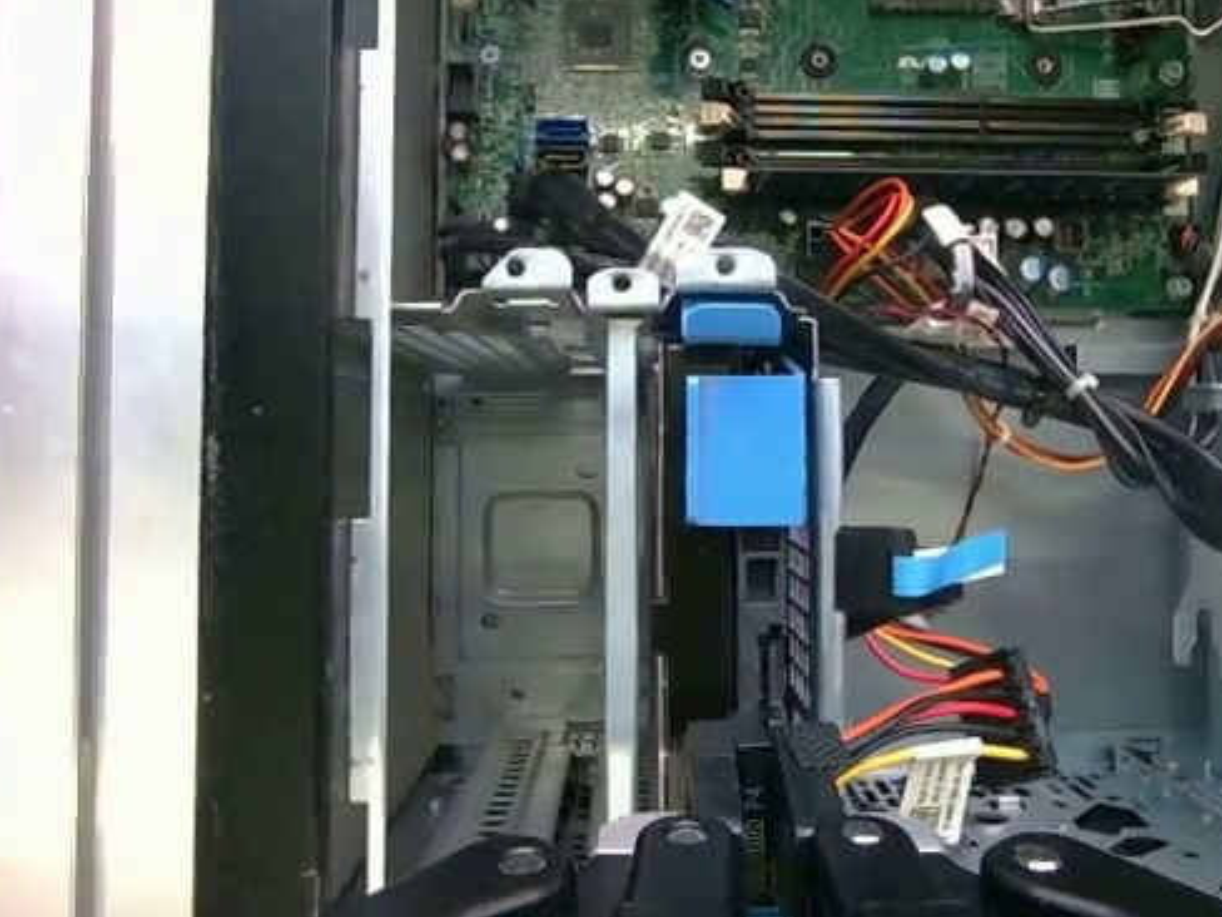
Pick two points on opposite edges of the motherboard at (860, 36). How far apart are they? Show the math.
Real size ≈ 24.2 cm
Opposite edges: (450, 26), (1191, 45)
Size in pixels = √((1191 − 450)² + (45 − 26)²) = 741 px
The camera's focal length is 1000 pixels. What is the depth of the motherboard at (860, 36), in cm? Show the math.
Distance from the camera = focal length × real size / size in pixels = 1000 × 24.2 / 741 = 32.7 cm
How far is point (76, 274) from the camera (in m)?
0.322
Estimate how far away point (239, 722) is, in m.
0.148
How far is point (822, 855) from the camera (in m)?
0.110
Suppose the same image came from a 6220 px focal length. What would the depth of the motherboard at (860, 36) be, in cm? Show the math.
Distance from the camera = focal length × real size / size in pixels = 6220 × 24.2 / 741 = 203.1 cm
